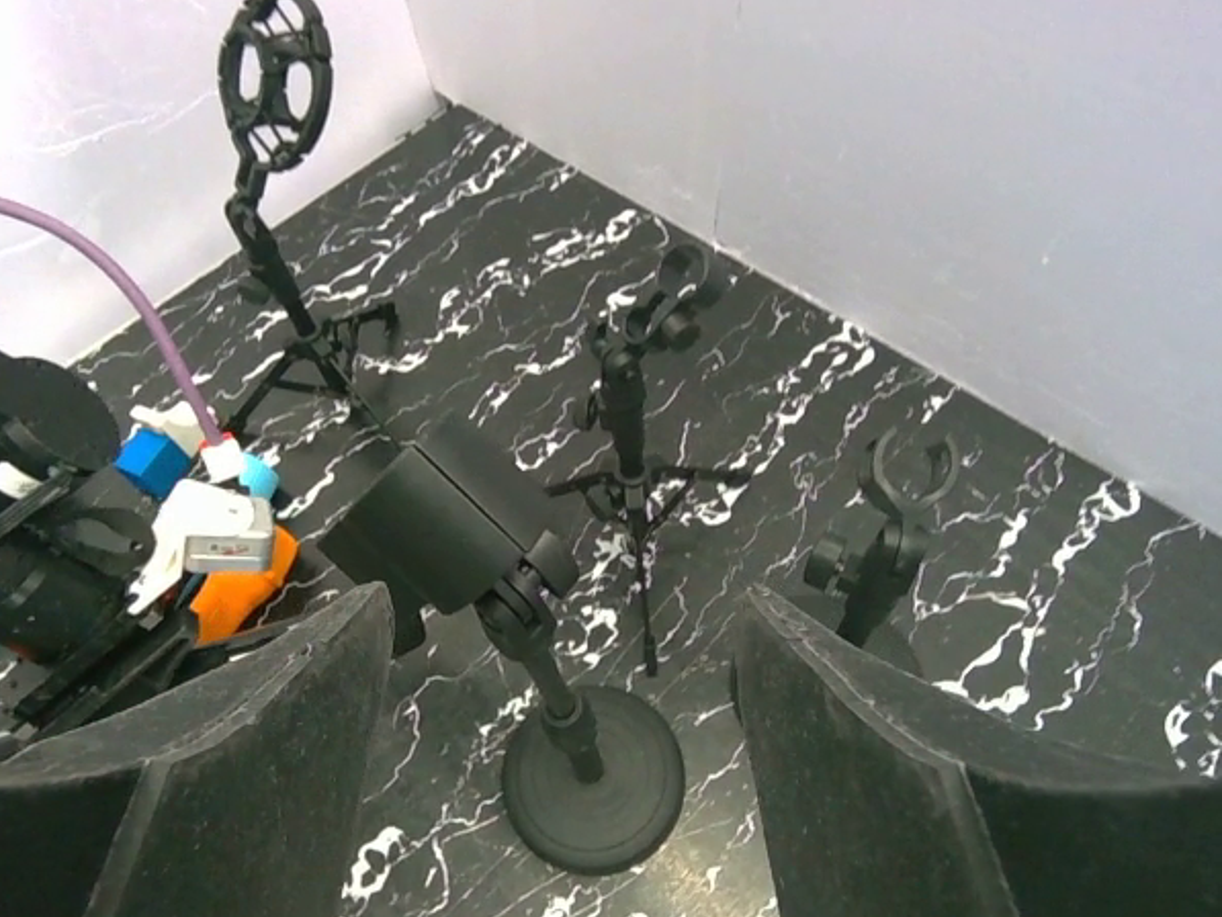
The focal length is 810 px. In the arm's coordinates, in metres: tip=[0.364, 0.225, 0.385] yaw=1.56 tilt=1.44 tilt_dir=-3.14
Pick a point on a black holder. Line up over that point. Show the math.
Black holder: pixel (434, 535)
Going straight down, the gripper lands at: (639, 882)
Gap right in the picture ≈ -0.035 m
Gap up in the picture ≈ 0.036 m
Picture right, in the arm's axes = (cos(yaw), sin(yaw)) = (cos(1.56), sin(1.56)) = (0.011, 1.000)
Picture up, in the arm's axes = (-sin(yaw), cos(yaw)) = (-1.000, 0.011)
Move = gap right × picture right + gap up × picture up = -0.035 × (0.011, 1.000) + 0.036 × (-1.000, 0.011) = (-0.036, -0.035) m
Target = tip + move = (0.364, 0.225) + (-0.036, -0.035) = (0.328, 0.190) m
Length of the move = √((-0.036)² + (-0.035)²) = 0.050 m
Lined up to begin with (within 0.02 m)? 0.050 ≥ 0.02, so no
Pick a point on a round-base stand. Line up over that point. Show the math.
Round-base stand: pixel (594, 776)
Going straight down, the gripper lands at: (639, 882)
Gap right in the picture ≈ -0.024 m
Gap up in the picture ≈ 0.055 m
Picture right, in the arm's axes = (cos(yaw), sin(yaw)) = (cos(1.56), sin(1.56)) = (0.011, 1.000)
Picture up, in the arm's axes = (-sin(yaw), cos(yaw)) = (-1.000, 0.011)
Move = gap right × picture right + gap up × picture up = -0.024 × (0.011, 1.000) + 0.055 × (-1.000, 0.011) = (-0.055, -0.023) m
Target = tip + move = (0.364, 0.225) + (-0.055, -0.023) = (0.309, 0.202) m
Length of the move = √((-0.055)² + (-0.023)²) = 0.060 m
Lined up to begin with (within 0.02 m)? 0.060 ≥ 0.02, so no
